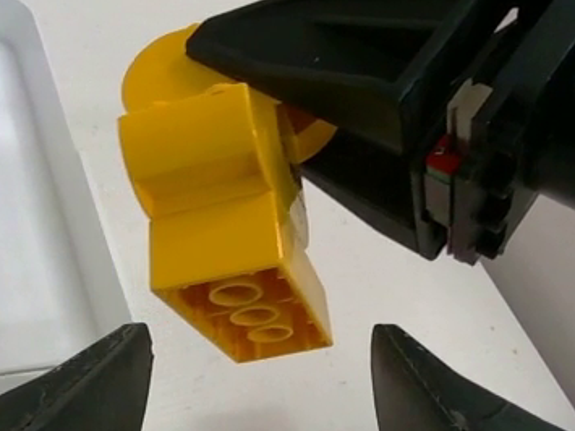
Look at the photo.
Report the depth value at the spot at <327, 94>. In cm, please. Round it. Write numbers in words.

sixteen centimetres

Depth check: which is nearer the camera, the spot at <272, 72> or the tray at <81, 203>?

the spot at <272, 72>

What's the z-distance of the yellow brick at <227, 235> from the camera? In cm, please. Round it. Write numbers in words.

fifteen centimetres

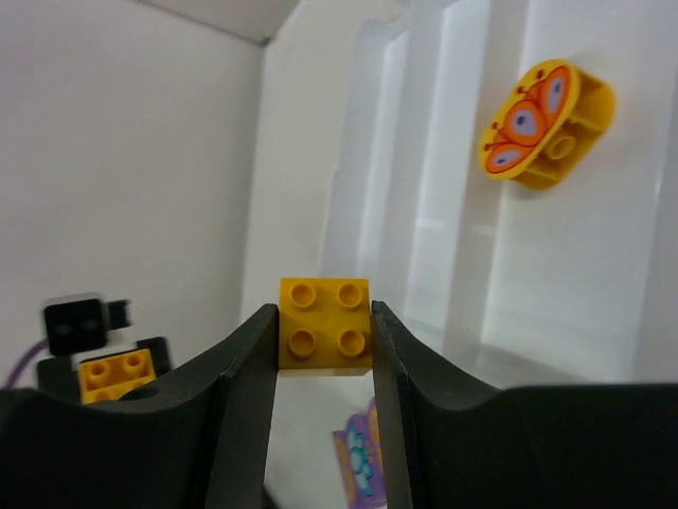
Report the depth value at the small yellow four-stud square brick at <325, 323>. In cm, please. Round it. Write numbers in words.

fourteen centimetres

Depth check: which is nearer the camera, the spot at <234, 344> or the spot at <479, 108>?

the spot at <234, 344>

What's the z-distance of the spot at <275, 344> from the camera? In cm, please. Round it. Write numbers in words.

thirteen centimetres

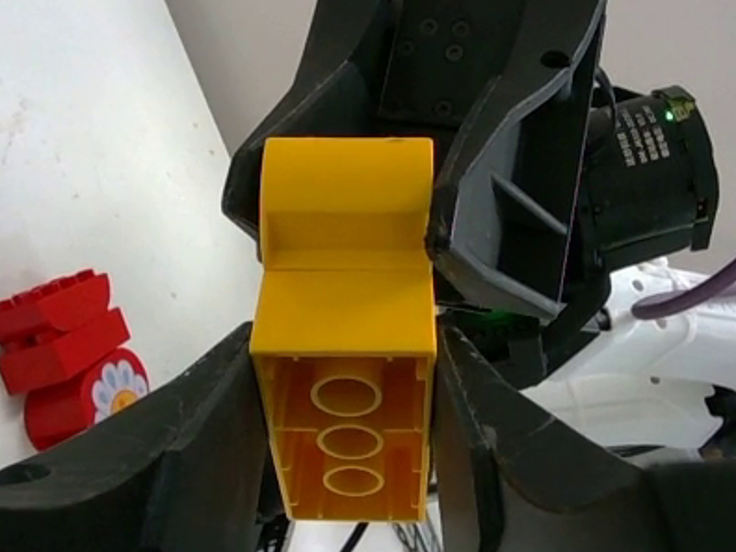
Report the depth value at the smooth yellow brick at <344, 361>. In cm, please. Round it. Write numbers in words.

fourteen centimetres

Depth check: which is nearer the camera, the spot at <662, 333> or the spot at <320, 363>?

the spot at <320, 363>

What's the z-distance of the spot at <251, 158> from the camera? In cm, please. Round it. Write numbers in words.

fourteen centimetres

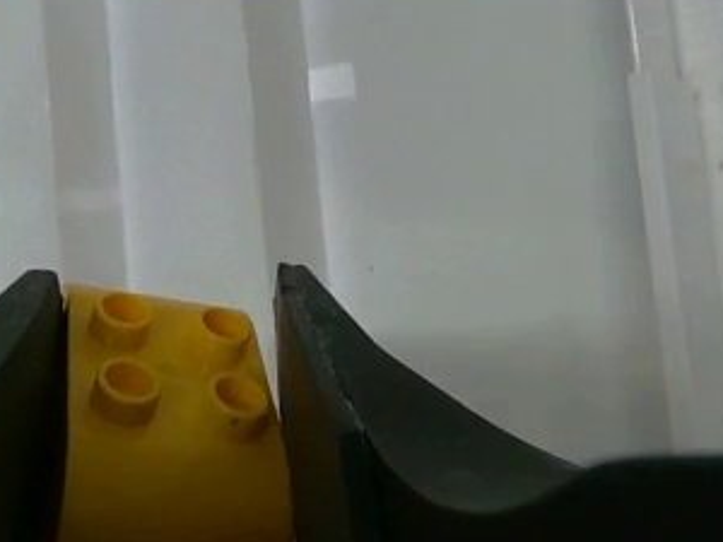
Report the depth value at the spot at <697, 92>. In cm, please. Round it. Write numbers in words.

twenty-four centimetres

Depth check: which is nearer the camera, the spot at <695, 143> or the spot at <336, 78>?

the spot at <695, 143>

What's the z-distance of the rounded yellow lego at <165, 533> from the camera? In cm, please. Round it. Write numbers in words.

twelve centimetres

